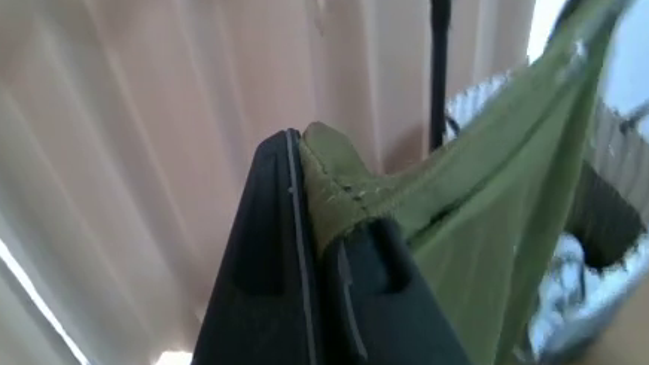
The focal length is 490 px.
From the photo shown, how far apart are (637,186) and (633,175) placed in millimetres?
22

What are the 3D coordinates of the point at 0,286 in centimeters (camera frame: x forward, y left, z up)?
(70.2, 50.7, -16.5)

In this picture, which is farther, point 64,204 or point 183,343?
point 183,343

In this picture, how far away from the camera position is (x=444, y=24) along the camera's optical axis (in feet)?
2.106

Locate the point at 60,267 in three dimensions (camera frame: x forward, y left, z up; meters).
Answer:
(0.760, 0.441, -0.142)

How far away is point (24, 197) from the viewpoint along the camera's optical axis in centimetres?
67.5

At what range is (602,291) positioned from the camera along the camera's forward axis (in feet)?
2.265

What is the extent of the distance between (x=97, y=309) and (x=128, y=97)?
40.3 cm

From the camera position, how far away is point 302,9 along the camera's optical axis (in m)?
0.850

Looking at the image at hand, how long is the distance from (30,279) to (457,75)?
103.8 cm

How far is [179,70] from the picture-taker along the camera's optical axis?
747mm

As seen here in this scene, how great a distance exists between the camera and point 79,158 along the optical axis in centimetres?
70.3

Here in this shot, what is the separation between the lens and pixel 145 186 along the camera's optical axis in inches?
31.64

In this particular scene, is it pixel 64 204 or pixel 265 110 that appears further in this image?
pixel 265 110

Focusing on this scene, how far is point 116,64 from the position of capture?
68.2 centimetres

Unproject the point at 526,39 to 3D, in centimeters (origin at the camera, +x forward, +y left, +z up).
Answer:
(137.1, -54.0, 38.9)

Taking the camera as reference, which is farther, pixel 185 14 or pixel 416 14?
pixel 416 14

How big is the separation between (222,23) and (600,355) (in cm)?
99.5

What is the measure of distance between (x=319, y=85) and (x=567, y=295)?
21.69 inches

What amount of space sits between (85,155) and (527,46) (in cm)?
120.5

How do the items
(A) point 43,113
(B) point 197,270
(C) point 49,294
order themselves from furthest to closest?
(B) point 197,270
(C) point 49,294
(A) point 43,113

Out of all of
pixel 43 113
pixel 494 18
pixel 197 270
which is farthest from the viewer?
pixel 494 18

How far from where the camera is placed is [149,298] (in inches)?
36.10
